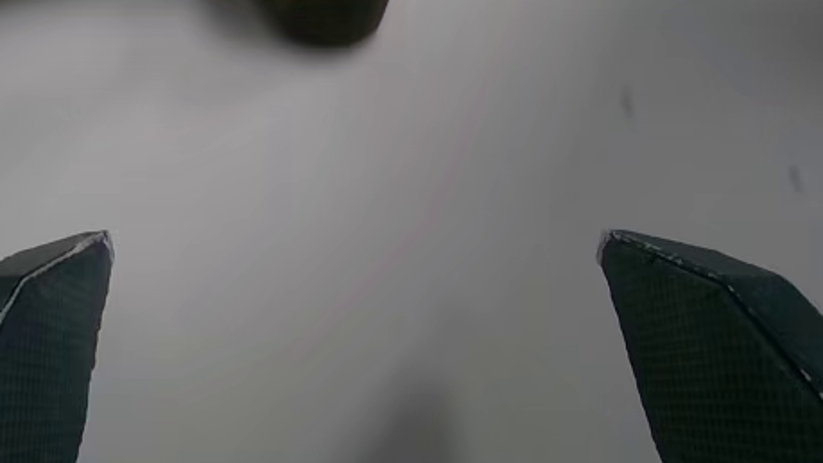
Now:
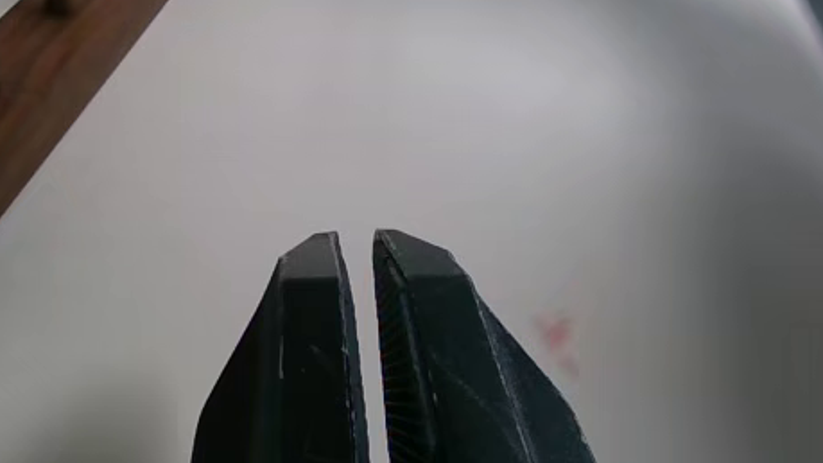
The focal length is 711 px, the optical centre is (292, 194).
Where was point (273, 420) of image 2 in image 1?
on the gripper
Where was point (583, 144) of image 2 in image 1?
out of view
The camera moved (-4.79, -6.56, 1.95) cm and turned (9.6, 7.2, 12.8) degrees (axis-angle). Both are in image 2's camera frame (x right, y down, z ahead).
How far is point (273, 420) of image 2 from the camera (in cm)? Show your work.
Match in image 1: it moves with the camera, so can't triangulate
Estimated depth: about 6.4 cm
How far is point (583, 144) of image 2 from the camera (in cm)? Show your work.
Match in image 1: out of view, so can't triangulate
Estimated depth: about 21.9 cm
